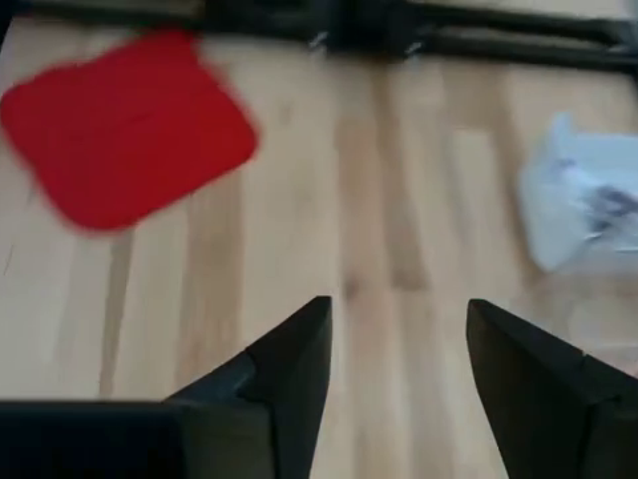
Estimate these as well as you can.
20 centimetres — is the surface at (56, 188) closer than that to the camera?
Nope

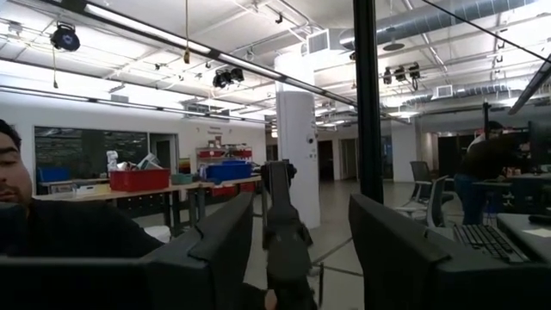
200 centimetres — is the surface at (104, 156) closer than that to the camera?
Nope

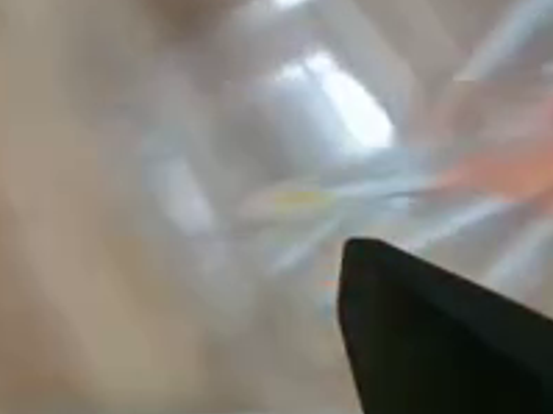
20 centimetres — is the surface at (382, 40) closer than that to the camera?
Nope

